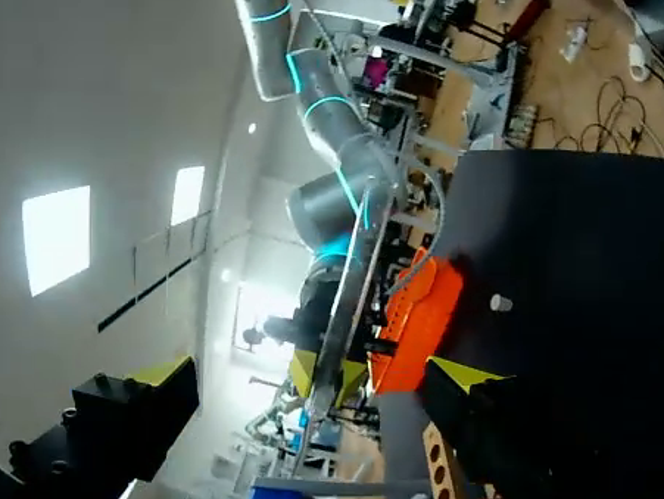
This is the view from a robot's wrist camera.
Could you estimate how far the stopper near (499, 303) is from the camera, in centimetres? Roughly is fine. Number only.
36
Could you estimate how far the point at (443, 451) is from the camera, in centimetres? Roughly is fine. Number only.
26
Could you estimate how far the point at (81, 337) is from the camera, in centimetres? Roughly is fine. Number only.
175
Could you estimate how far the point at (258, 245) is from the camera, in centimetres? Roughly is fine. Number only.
563
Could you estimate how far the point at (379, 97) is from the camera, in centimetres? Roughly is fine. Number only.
441
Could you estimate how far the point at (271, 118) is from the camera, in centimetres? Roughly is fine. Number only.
500
